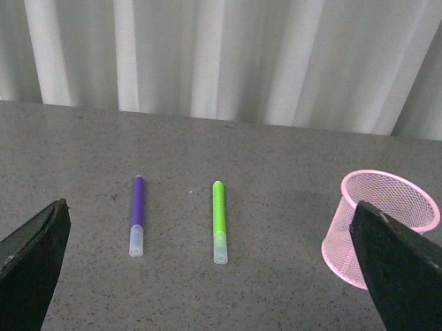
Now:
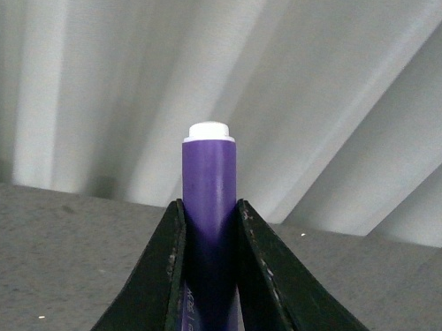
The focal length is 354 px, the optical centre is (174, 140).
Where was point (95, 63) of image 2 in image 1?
[240, 26]
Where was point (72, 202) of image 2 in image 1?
[230, 124]
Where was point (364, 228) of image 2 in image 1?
out of view
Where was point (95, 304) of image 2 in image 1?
[256, 163]
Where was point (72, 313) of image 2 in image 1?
[244, 166]
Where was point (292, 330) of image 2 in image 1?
on the gripper
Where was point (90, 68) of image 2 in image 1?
[237, 29]
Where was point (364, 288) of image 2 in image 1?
out of view
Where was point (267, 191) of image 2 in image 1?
[367, 106]
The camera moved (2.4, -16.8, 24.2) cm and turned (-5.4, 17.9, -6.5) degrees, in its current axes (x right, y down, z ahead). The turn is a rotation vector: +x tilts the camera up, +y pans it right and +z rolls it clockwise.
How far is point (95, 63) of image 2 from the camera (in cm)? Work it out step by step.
Same point in image 1: (240, 26)
Lens distortion: small
Without the rotation = (240, 26) rotated by (5.4, -17.9, 6.5) degrees = (144, -8)
Disparity in y = -8 − 63 = -71 px
Pixels from centre = -8 − 140 = -148 px
Depth = (focal length × move down − pixels from centre × move ahead) ÷ disparity = (354 × (-16.8) − (-148) × 24.2) ÷ (-71) = (-5947.2 − (-3581.6)) ÷ (-71) = -2365.6 ÷ (-71) = 33.3 cm
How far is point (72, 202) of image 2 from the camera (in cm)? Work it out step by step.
Same point in image 1: (230, 124)
Lens distortion: small
Without the rotation = (230, 124) rotated by (5.4, -17.9, 6.5) degrees = (122, 90)
Disparity in y = 90 − 202 = -112 px
Pixels from centre = 90 − 140 = -50 px
Depth = (focal length × move down − pixels from centre × move ahead) ÷ disparity = (354 × (-16.8) − (-50) × 24.2) ÷ (-112) = (-5947.2 − (-1210)) ÷ (-112) = -4737.2 ÷ (-112) = 42.3 cm
